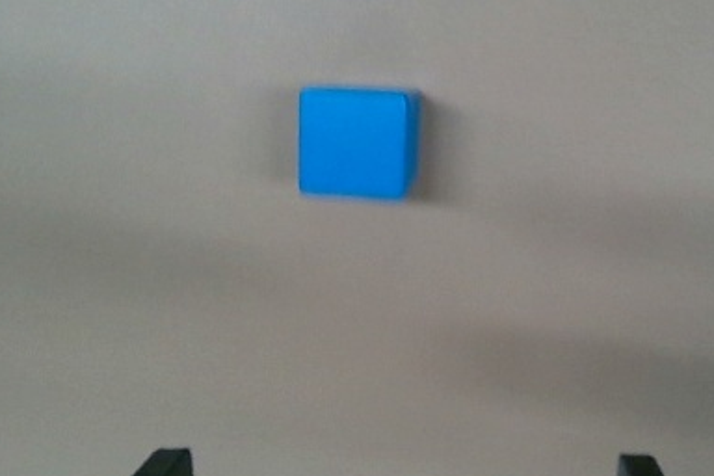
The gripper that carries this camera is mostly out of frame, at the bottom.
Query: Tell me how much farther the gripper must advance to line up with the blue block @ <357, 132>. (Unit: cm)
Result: roughly 17.1 centimeters
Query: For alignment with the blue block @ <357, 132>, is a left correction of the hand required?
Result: yes
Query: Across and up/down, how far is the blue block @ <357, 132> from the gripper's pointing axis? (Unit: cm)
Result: left by 3.4 centimeters and up by 7.5 centimeters
